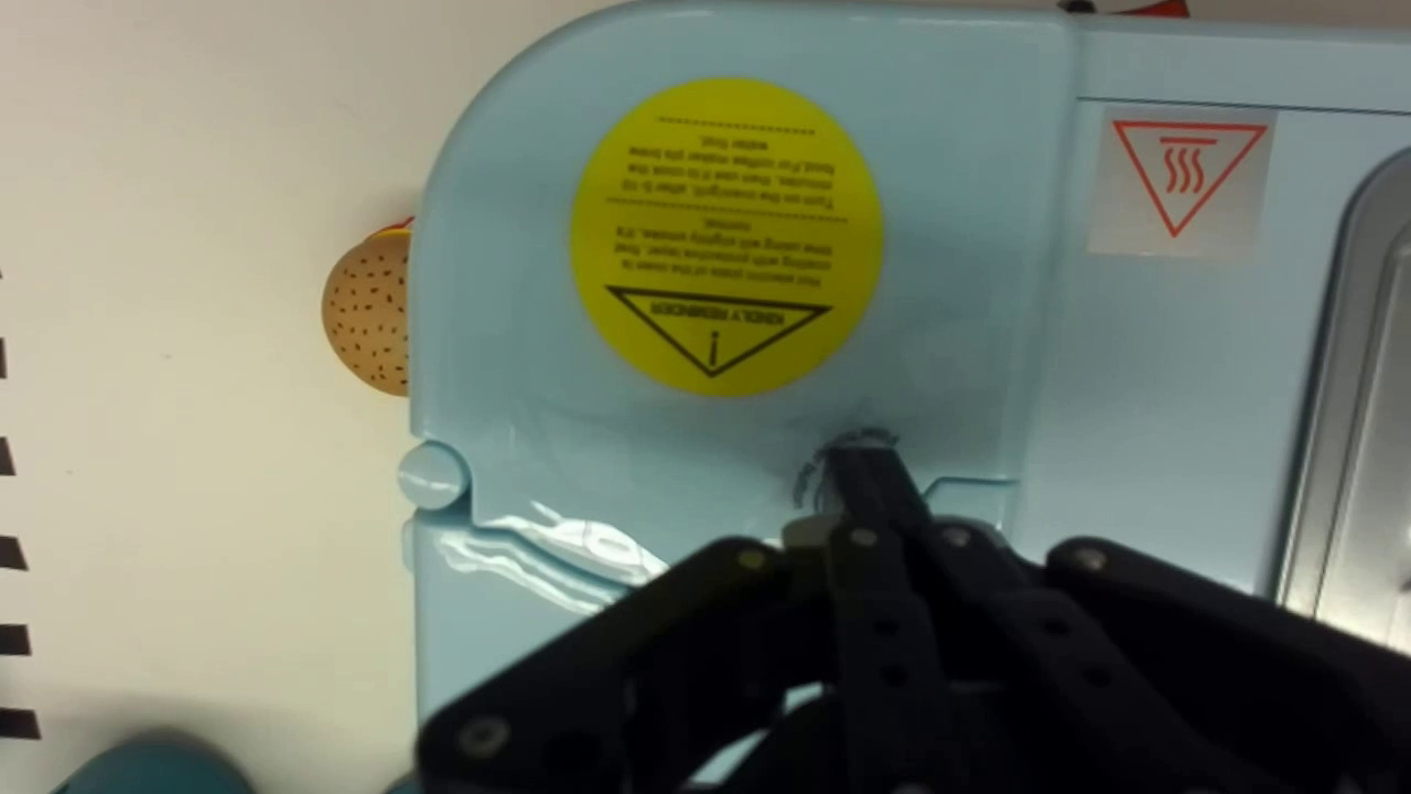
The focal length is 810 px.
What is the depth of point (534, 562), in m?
0.183
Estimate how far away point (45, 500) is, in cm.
40.8
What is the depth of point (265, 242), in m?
0.375
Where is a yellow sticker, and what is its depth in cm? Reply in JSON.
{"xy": [726, 237], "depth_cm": 16.6}
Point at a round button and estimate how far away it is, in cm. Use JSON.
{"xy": [809, 479], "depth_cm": 17.7}
